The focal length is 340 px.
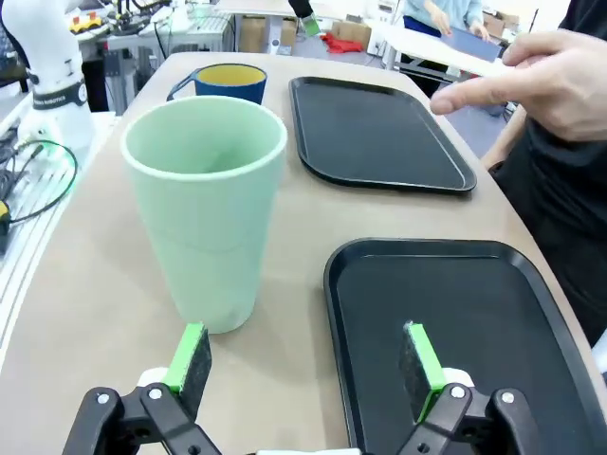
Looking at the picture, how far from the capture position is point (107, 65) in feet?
4.72

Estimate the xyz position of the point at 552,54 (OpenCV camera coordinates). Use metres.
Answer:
(0.197, -0.144, 0.193)

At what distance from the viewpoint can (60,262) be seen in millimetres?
279

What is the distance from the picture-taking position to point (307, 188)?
1.325 ft

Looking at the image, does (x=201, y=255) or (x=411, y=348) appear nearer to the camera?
(x=411, y=348)

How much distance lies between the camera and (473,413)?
82mm

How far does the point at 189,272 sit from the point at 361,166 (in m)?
0.32

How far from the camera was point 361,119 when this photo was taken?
54.9 centimetres

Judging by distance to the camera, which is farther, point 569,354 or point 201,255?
point 569,354

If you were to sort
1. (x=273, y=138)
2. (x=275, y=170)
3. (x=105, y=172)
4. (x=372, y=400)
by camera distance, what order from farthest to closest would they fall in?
(x=105, y=172)
(x=372, y=400)
(x=273, y=138)
(x=275, y=170)

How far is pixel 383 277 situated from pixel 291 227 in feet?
0.35

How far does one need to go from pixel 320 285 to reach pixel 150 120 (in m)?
0.20

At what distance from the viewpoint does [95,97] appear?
1769 mm

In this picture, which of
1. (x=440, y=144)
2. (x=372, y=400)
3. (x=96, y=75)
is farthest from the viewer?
(x=96, y=75)

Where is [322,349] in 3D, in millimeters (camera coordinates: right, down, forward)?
(14, 91, 263)

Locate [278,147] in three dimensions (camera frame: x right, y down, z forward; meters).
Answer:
(-0.013, -0.043, 0.164)

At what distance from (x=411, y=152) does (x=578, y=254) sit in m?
0.30

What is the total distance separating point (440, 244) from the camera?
348 mm

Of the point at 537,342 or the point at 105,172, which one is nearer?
the point at 537,342

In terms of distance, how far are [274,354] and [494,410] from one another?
19.8cm

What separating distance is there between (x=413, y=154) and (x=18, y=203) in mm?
720

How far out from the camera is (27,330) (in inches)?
8.82

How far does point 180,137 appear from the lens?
20.5cm
